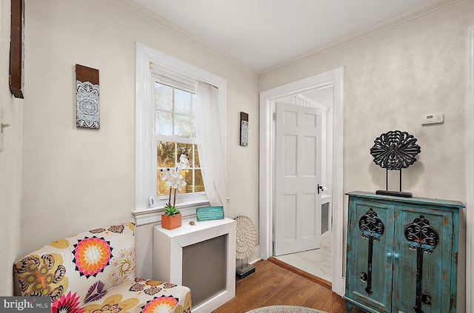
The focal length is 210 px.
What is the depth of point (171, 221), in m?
1.880
